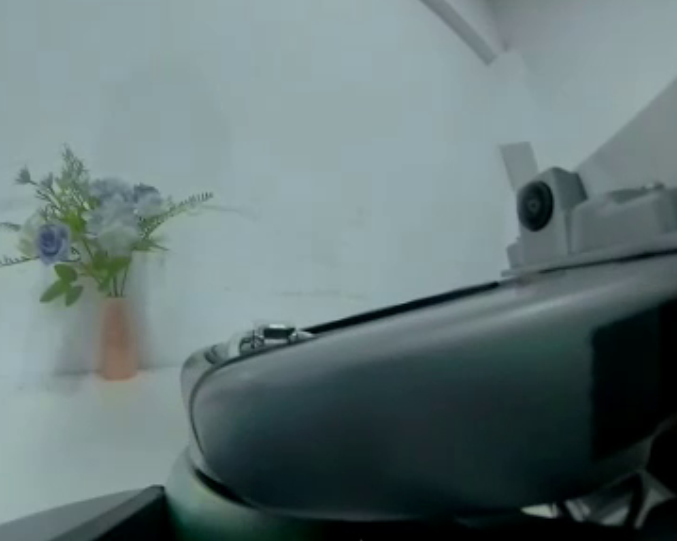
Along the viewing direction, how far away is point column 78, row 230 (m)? about 0.264 metres
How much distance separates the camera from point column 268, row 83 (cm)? about 56.0 centimetres
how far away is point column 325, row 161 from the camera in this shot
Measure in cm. about 63.6 centimetres
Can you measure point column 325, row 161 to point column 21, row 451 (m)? about 0.696 metres
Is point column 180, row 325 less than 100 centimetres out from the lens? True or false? true
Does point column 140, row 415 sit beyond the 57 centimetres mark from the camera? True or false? false
